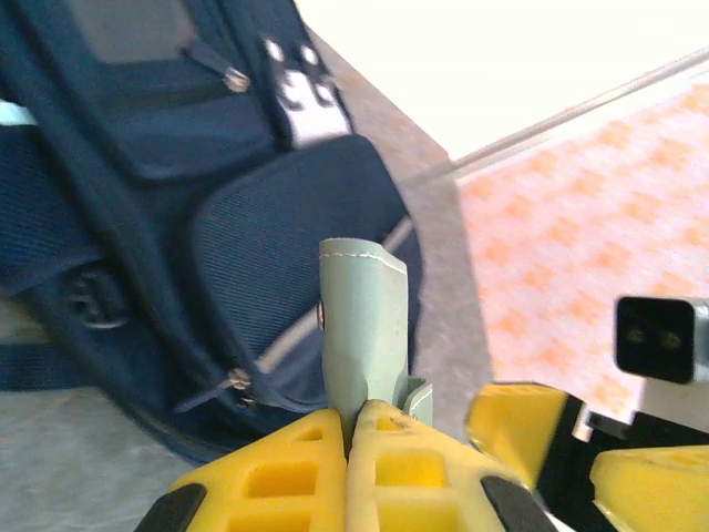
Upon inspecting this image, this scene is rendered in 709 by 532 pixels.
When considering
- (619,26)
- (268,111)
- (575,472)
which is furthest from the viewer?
(619,26)

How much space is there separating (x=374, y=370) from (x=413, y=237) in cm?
33.2

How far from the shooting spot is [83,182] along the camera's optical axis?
0.213 meters

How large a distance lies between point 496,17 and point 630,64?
0.911ft

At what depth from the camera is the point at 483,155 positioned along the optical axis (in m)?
0.883

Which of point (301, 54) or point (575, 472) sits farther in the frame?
point (301, 54)

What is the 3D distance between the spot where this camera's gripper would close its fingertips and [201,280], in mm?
163

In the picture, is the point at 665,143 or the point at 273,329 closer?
the point at 273,329

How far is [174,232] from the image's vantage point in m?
0.236

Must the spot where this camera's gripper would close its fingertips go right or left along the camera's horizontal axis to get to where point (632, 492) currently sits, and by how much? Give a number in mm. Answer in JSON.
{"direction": "right", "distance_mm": 91}

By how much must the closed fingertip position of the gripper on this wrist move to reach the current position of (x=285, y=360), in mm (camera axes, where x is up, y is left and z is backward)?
(-23, 40, -175)

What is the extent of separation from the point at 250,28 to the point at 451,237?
1.727ft

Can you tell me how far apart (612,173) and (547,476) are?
2.213 ft

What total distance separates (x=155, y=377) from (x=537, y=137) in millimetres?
806

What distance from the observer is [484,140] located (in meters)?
0.863

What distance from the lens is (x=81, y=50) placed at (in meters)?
0.213

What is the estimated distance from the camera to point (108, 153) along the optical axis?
0.217 metres

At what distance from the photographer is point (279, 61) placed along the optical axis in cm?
33.9

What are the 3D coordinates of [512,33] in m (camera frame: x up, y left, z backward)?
(0.336, -0.235, -0.622)

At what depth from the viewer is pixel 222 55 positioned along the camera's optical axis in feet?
0.931

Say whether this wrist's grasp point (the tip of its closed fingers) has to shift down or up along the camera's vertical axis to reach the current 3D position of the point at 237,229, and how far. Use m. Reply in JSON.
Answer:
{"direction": "up", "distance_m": 0.056}

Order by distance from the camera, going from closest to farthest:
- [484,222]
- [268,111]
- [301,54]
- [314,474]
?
[314,474] < [268,111] < [301,54] < [484,222]

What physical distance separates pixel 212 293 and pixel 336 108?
0.804ft

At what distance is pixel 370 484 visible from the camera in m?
0.061

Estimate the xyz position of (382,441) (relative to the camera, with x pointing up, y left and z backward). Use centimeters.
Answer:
(-2.9, -0.6, -7.3)

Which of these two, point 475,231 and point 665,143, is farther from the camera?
point 475,231

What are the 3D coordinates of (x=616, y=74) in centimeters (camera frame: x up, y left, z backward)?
(32.1, -44.7, -72.1)
